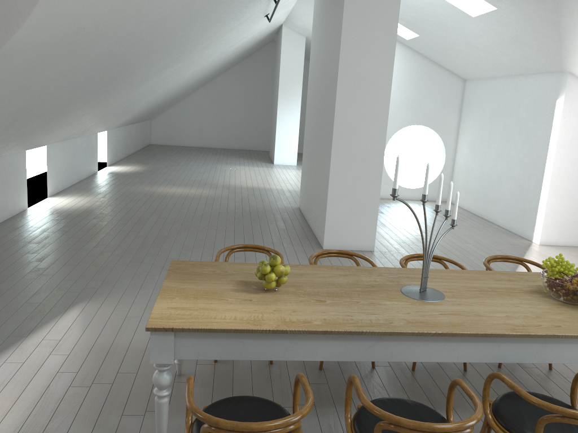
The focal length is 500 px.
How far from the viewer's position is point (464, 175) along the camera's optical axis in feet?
33.9

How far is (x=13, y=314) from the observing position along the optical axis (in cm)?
418

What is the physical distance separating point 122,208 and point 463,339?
6732 millimetres

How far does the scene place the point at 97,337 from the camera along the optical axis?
3.89 metres

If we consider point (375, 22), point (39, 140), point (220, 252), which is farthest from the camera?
point (39, 140)

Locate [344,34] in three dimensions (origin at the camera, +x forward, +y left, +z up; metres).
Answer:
(6.17, -0.68, 2.07)

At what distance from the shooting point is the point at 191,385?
2.09 m

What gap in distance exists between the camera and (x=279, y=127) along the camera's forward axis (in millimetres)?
15205

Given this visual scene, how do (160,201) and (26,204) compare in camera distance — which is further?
(160,201)

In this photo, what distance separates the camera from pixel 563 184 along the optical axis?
24.9ft

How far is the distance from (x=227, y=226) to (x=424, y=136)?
12.0 m

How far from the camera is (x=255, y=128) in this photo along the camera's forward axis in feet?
63.0

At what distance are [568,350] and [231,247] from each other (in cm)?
242

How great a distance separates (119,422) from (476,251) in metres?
5.61

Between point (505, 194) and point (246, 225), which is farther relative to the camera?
point (505, 194)

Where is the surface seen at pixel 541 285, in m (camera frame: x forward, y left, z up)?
(3.39, -1.71, -0.57)

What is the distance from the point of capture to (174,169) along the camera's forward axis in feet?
42.1

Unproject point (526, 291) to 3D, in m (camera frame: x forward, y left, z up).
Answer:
(3.24, -1.54, -0.58)

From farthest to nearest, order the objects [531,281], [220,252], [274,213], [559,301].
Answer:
[274,213]
[220,252]
[531,281]
[559,301]

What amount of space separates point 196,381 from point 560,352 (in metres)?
2.23

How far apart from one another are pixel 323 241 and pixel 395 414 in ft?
14.3

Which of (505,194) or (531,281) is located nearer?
(531,281)

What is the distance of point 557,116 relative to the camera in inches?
293
